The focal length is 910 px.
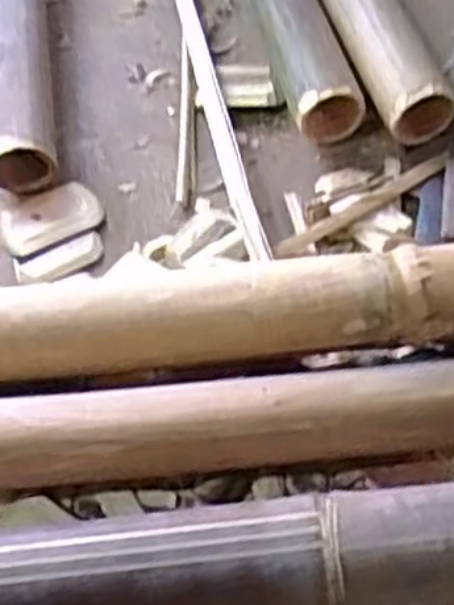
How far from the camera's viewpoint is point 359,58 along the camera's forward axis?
62.3 centimetres

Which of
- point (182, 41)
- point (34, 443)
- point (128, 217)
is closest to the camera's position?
point (34, 443)

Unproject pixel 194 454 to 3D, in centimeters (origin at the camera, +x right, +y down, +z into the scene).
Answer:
(-1.7, 7.9, 48.1)

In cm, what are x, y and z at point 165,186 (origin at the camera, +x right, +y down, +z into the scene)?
(-4.4, -8.3, 64.5)

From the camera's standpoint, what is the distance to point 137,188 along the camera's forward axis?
0.64 meters

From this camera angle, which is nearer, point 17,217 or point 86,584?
point 86,584

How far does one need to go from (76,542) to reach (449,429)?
19.5 centimetres

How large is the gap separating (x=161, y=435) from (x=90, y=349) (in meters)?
0.07

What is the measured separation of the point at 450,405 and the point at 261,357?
10.6 cm

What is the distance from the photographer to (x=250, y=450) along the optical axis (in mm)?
484

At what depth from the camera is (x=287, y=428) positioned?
1.566 feet

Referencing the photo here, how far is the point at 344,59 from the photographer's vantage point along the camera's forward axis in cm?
60.6

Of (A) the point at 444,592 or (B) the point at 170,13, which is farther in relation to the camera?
(B) the point at 170,13

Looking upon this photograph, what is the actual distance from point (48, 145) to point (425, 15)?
0.30 meters

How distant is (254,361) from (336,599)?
0.14 metres

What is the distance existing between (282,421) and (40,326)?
0.14m

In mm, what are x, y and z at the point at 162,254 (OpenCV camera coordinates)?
(-43, -32, 606)

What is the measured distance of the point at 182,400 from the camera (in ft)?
1.61

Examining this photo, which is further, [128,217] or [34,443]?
[128,217]

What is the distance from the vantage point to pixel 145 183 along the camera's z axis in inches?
25.55

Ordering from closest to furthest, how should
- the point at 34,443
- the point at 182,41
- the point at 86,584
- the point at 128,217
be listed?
1. the point at 86,584
2. the point at 34,443
3. the point at 128,217
4. the point at 182,41

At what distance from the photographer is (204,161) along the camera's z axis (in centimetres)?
65.0

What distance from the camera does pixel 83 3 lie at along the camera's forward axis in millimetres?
747
